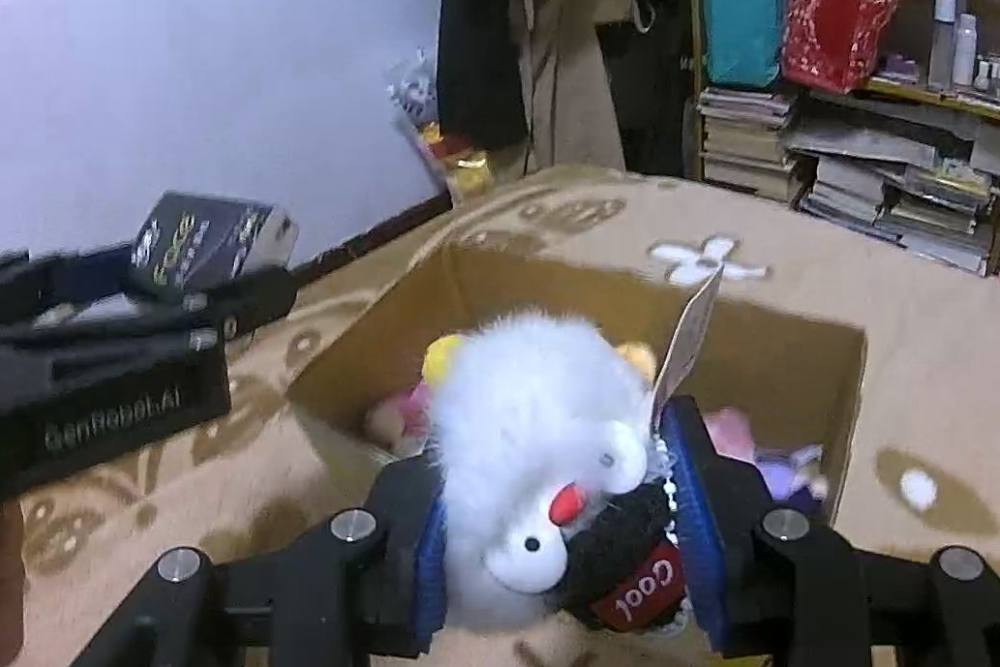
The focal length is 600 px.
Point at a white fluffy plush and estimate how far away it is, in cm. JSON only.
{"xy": [535, 405], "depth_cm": 10.1}
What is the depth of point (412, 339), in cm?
34.4
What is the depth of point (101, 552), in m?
0.28
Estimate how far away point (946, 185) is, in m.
0.98
